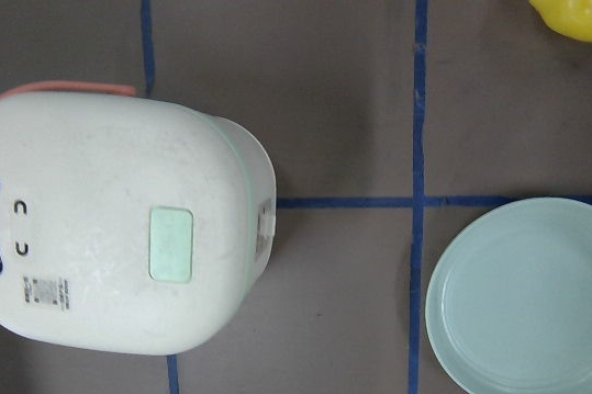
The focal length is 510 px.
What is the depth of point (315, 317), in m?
0.50
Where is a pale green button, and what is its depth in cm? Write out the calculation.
Pixel: (169, 224)
Edge pixels: (170, 281), (172, 207)
Size in pixels = sqrt((172 - 170)**2 + (281 - 207)**2) = 74 px
Physical size ~ 4.5 cm
Depth = focal length * physical size / size in pixels = 510 * 4.5 / 74 = 31.0 cm
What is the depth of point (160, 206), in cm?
29.9
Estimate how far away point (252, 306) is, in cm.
50.5
